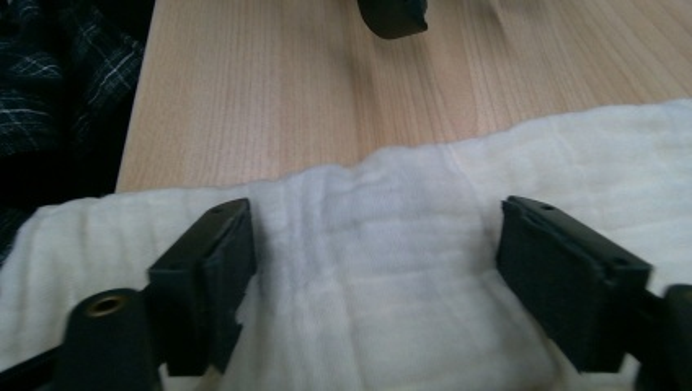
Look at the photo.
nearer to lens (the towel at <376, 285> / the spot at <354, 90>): The towel at <376, 285>
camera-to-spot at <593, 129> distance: 125 millimetres
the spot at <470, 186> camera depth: 116 millimetres
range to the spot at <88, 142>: 213 millimetres
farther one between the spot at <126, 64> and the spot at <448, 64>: The spot at <126, 64>
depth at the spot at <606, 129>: 125 millimetres
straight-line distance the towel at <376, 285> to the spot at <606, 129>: 100 millimetres
